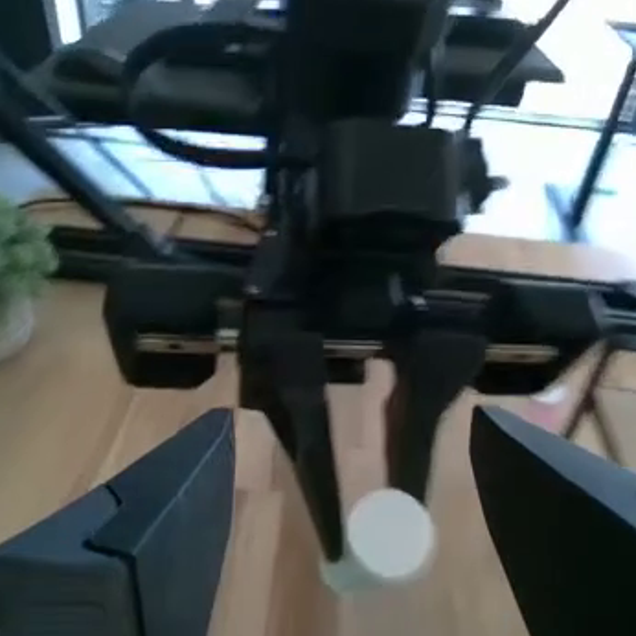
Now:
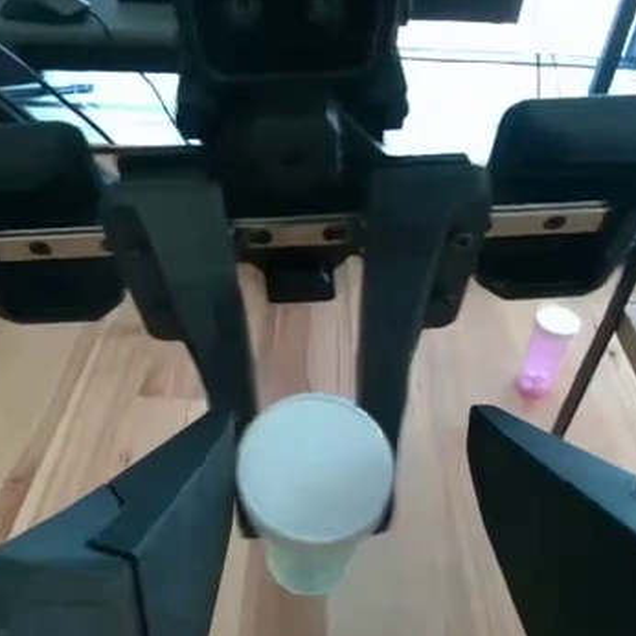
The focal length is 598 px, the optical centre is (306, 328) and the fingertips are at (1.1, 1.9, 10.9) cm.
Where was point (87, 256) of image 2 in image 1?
[206, 352]
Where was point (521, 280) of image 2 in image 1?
[499, 384]
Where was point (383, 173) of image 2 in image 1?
[426, 333]
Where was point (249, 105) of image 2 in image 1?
[340, 270]
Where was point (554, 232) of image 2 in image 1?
[523, 361]
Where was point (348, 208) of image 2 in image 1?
[389, 337]
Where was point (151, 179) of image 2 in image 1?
[267, 312]
